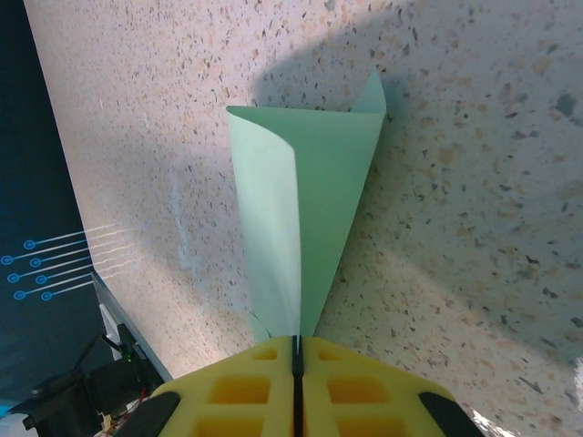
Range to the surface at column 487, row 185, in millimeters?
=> 87mm.
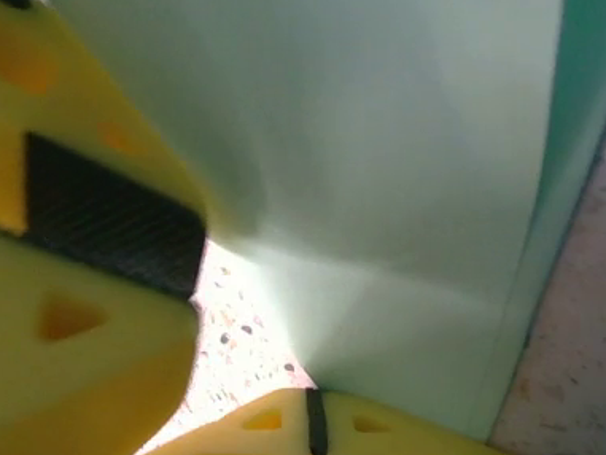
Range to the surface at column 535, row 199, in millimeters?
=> 58mm.
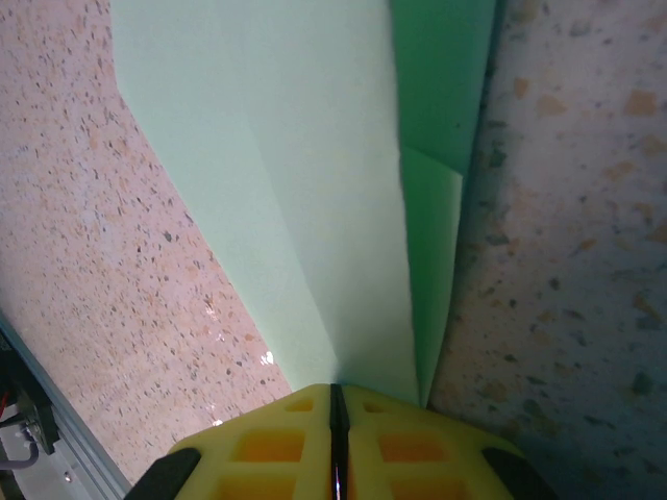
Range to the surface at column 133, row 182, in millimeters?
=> 128mm.
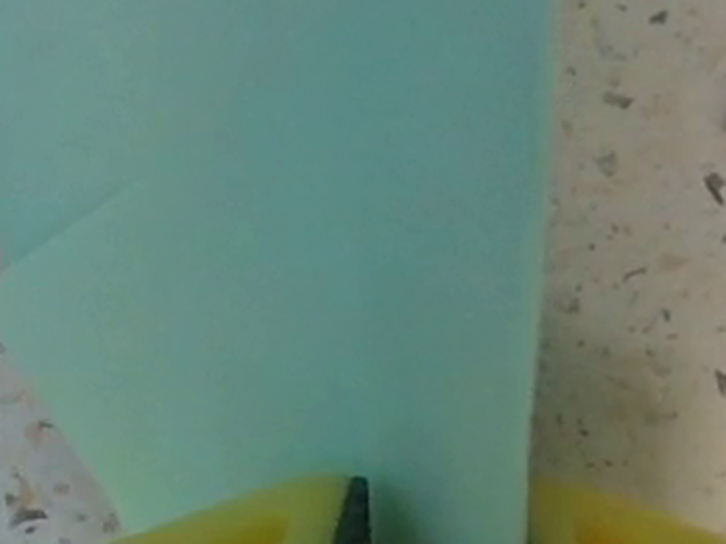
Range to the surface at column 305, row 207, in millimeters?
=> 102mm.
